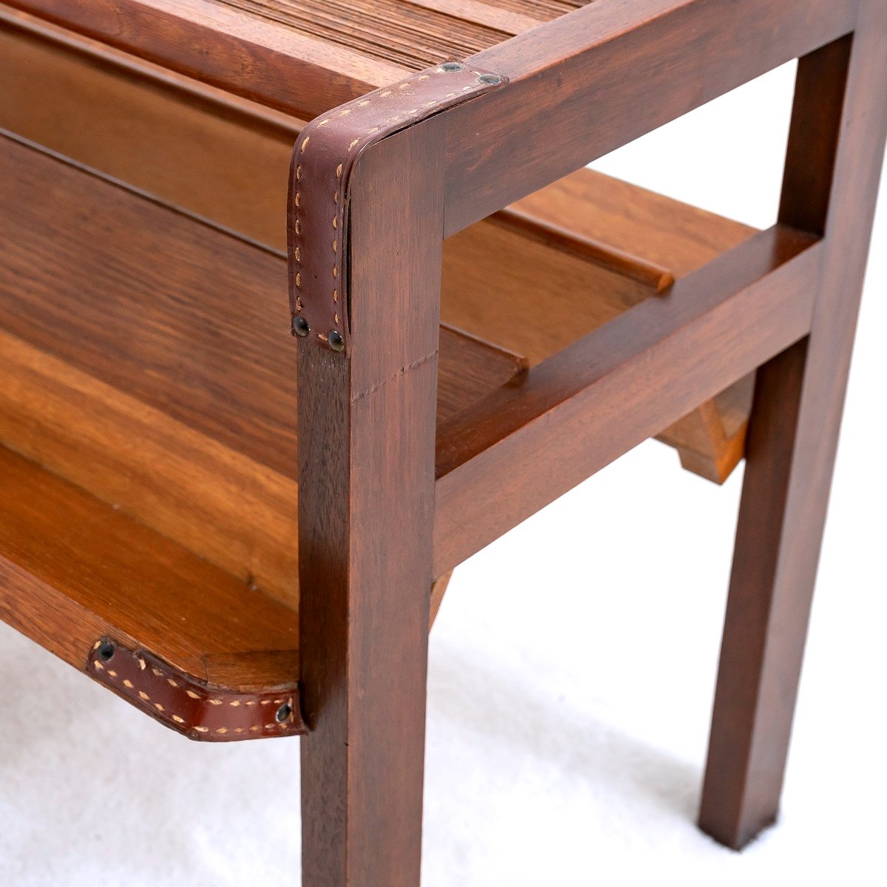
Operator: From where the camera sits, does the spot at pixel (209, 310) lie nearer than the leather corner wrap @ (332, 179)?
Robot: no
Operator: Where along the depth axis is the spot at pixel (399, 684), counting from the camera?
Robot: The camera is 0.974 meters from the spot at pixel (399, 684).
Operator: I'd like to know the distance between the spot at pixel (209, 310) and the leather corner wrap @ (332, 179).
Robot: They're about 0.295 meters apart.
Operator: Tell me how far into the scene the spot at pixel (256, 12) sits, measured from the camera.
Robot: Roughly 0.969 meters.
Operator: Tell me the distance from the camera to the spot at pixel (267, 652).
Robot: 0.970 meters, roughly.
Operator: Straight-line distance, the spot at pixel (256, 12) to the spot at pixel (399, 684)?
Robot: ~0.289 meters
